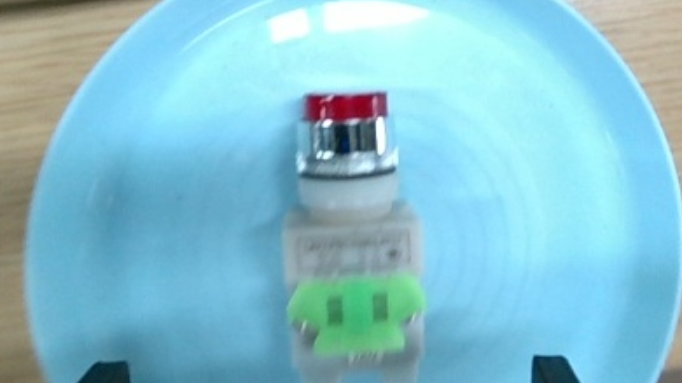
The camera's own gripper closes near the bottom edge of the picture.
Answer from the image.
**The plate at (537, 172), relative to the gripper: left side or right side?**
Right.

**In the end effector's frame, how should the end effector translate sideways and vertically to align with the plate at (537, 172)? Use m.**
Right: 0.060 m and up: 0.041 m.

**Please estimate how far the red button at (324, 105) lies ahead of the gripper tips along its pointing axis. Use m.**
Roughly 0.031 m.

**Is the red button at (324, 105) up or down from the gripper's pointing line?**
Up.

